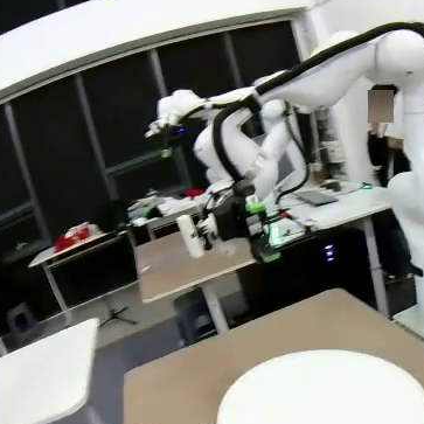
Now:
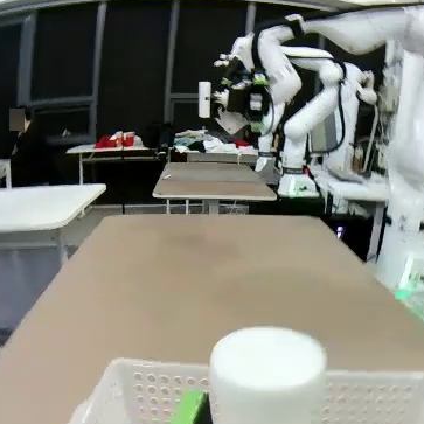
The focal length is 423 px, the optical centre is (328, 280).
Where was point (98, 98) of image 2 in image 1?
[38, 201]
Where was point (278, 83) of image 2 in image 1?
[258, 176]
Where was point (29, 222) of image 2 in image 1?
[48, 410]
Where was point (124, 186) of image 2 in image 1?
[97, 276]
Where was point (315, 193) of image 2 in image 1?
[302, 233]
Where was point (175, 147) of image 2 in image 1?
[133, 222]
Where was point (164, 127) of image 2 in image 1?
[114, 206]
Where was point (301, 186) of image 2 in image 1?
[285, 231]
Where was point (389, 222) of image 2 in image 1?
[419, 273]
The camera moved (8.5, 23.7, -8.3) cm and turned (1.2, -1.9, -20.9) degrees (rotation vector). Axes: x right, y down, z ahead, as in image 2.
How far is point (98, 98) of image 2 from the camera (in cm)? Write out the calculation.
Match in image 1: (38, 201)
Lens distortion: too large to triangulate
Depth by eye ≈ 409.6 cm
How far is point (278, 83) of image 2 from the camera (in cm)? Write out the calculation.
Match in image 1: (258, 176)
Lens distortion: too large to triangulate
Depth by eye ≈ 90.0 cm
